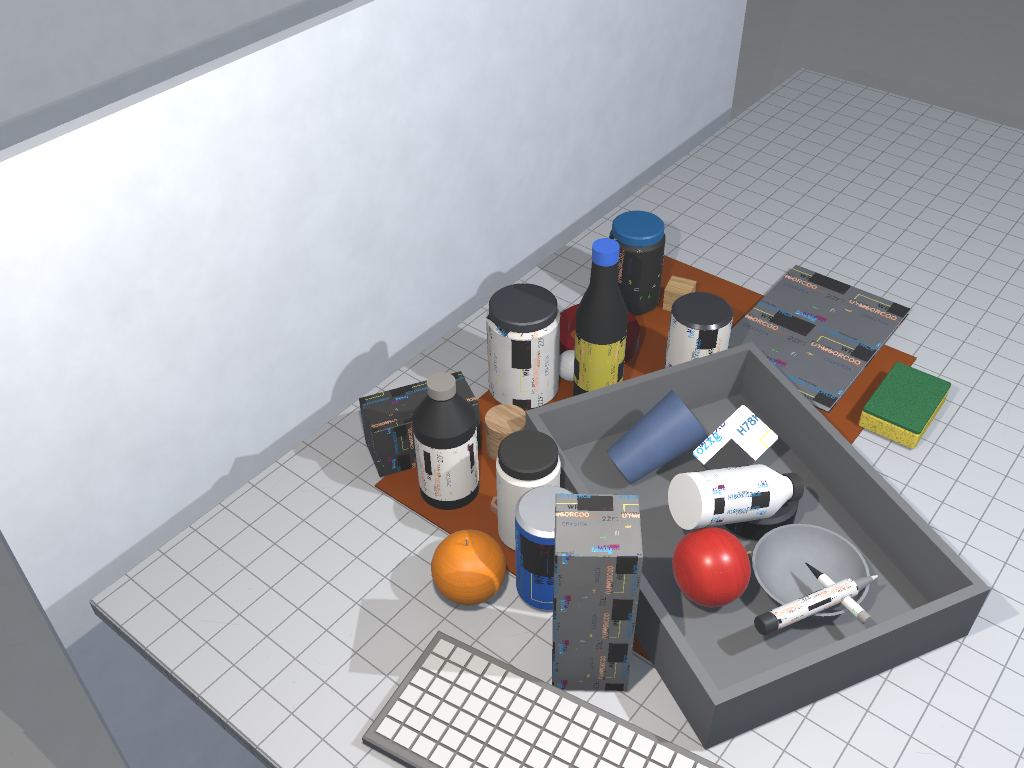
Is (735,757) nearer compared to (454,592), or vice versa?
(735,757)

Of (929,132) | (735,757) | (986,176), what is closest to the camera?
(735,757)

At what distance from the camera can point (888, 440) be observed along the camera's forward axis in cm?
119.4

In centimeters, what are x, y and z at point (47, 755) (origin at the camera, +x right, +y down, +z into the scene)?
(-82.1, 65.7, 176.9)

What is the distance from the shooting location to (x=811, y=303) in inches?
54.12

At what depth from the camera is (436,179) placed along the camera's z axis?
1432mm

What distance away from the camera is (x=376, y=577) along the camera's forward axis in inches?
41.49

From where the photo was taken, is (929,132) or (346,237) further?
(929,132)

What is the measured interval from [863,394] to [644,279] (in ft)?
1.031

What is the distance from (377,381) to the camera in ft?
4.996

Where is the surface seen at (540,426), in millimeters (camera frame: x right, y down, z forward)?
(32, 47, 1109)

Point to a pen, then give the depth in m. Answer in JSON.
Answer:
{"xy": [846, 601], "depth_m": 0.971}

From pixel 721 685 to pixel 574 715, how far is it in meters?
0.145

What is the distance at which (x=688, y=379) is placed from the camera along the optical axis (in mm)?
1192

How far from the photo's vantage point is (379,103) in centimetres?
127.6

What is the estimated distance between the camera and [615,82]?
170.8cm

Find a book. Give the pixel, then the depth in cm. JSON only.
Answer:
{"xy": [819, 332], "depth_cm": 132.7}

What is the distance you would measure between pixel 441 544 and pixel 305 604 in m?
0.157

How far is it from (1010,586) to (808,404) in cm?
27.6
